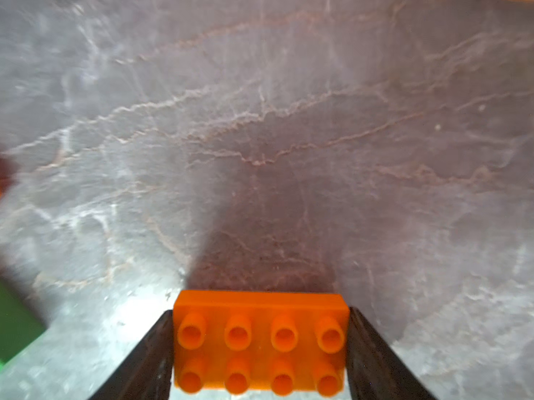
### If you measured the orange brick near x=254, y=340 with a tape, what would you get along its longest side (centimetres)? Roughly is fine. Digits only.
6

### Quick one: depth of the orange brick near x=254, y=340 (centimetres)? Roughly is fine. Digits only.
9

